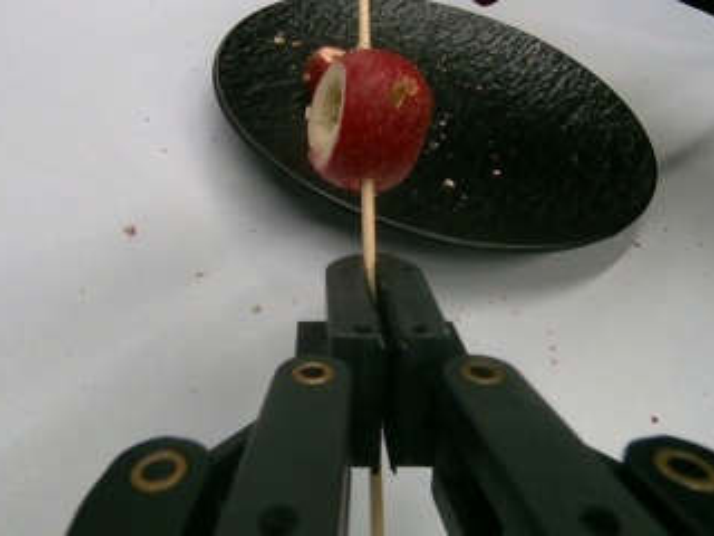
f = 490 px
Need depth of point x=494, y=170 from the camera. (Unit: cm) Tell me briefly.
Relative to the camera, point x=494, y=170 sits at a depth of 22.2 cm.
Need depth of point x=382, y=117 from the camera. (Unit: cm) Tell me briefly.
Relative to the camera, point x=382, y=117 sits at a depth of 8.5 cm.
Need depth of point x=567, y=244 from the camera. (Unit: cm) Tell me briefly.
Relative to the camera, point x=567, y=244 sits at a depth of 17.9 cm.
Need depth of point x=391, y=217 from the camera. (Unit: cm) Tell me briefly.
Relative to the camera, point x=391, y=217 sits at a depth of 16.8 cm.
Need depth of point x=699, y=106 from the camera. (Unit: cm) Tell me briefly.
Relative to the camera, point x=699, y=106 sits at a depth of 33.5 cm.
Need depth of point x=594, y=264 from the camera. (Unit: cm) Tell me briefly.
Relative to the camera, point x=594, y=264 sits at a depth of 20.9 cm.
